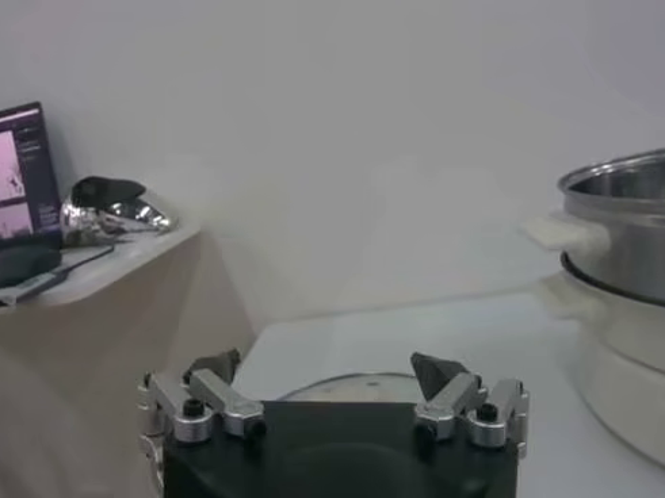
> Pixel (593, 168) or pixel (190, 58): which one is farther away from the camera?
pixel (190, 58)
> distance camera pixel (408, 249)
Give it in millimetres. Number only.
756
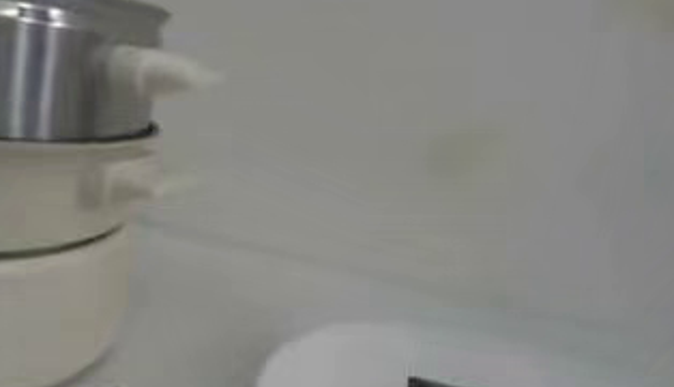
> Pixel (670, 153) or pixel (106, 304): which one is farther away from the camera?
pixel (670, 153)
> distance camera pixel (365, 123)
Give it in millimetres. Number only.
740
